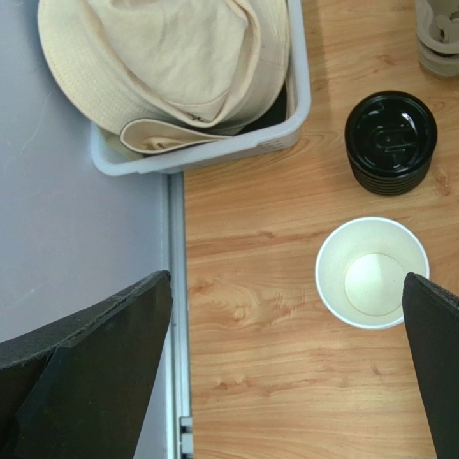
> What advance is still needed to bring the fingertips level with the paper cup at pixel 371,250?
About 16.2 centimetres.
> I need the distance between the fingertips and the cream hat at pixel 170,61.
About 30.4 centimetres.
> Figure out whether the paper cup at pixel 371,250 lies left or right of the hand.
Right.
